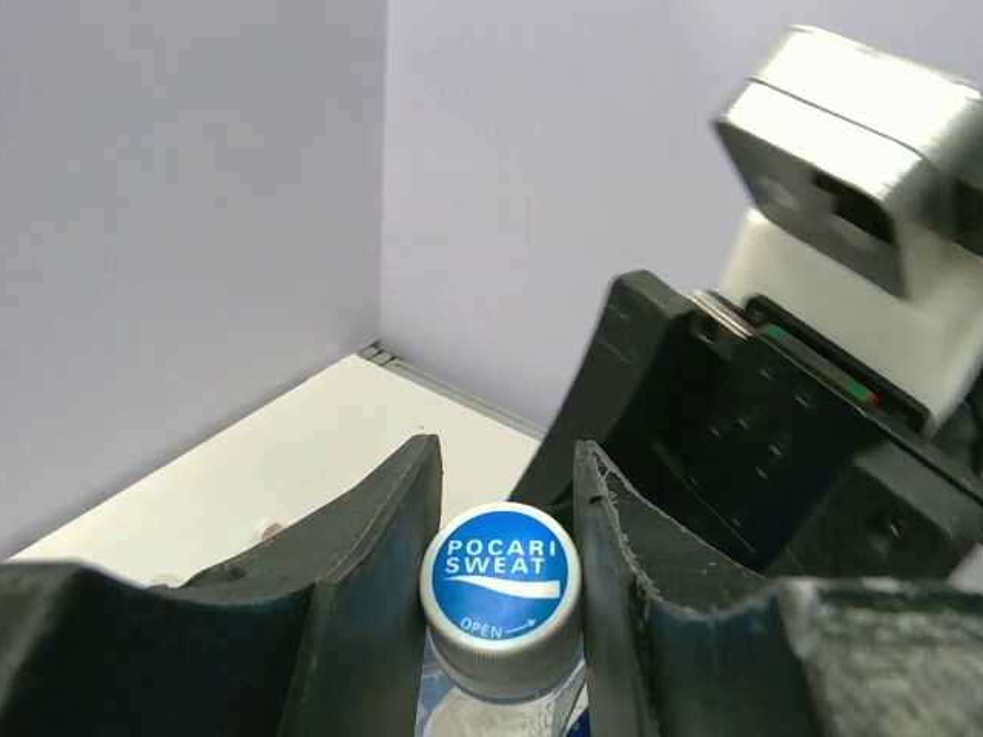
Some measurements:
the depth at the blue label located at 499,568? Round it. 0.12 metres.
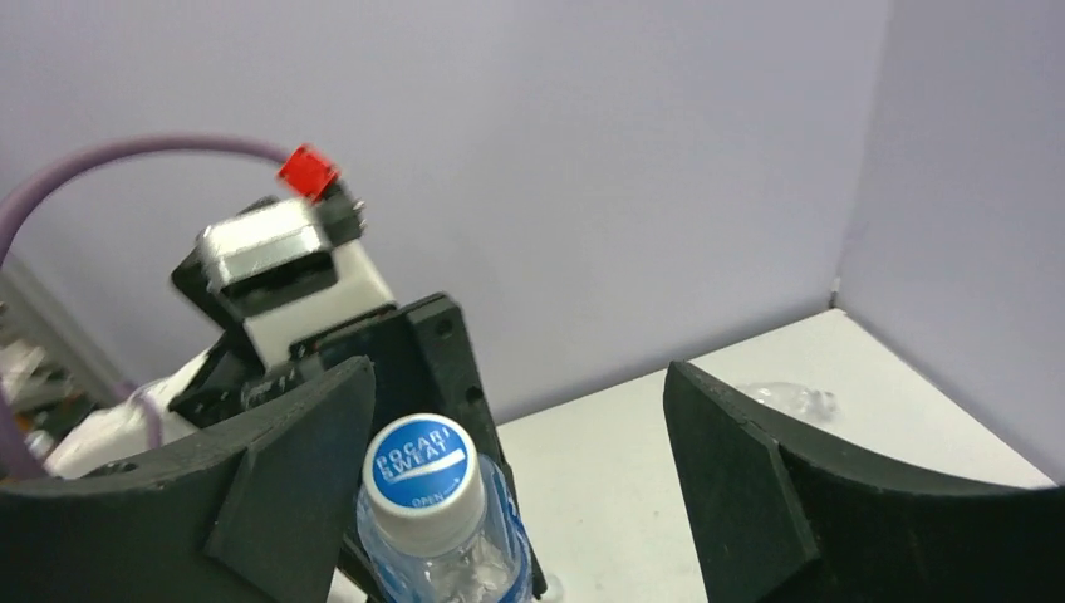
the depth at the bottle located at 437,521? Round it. 0.14 metres.
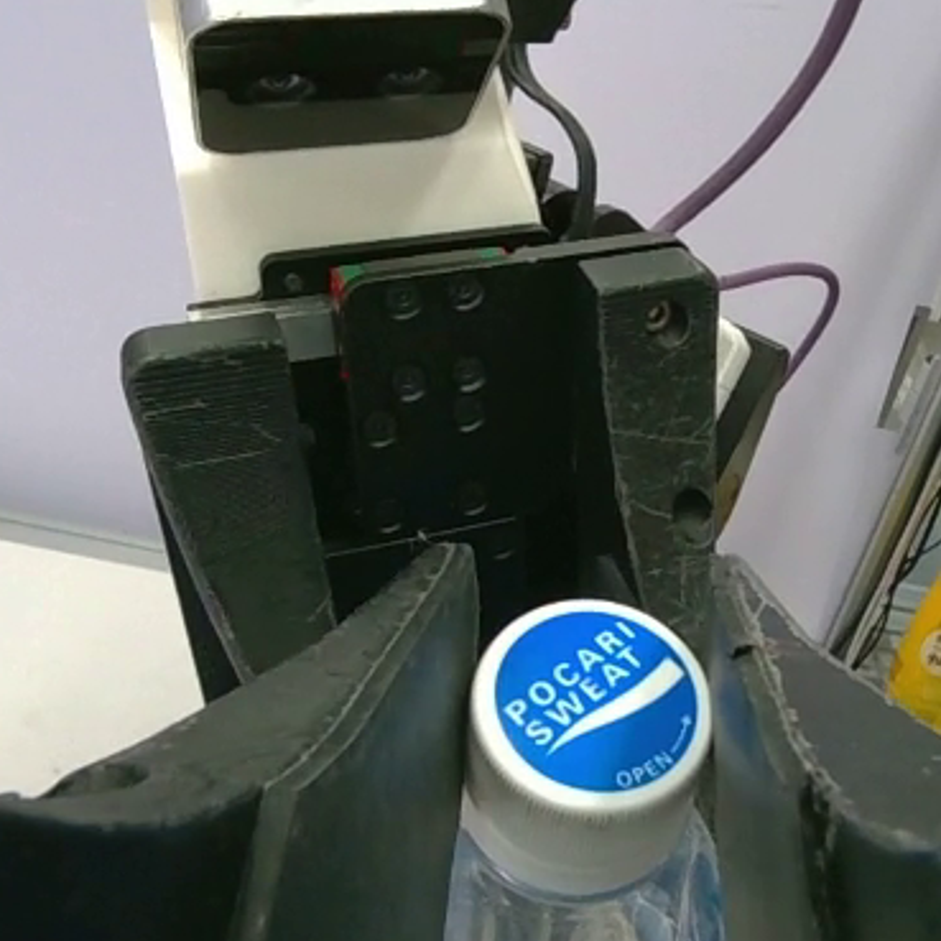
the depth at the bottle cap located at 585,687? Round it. 0.13 metres.
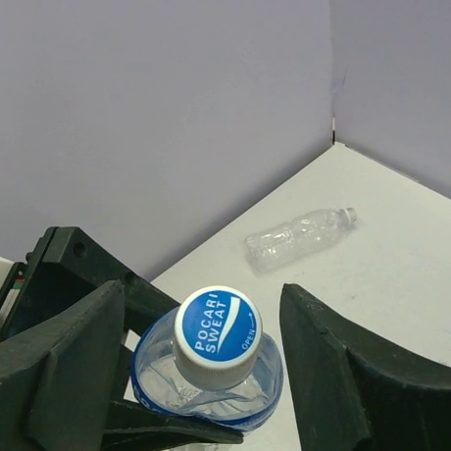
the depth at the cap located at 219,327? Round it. 0.15 metres.
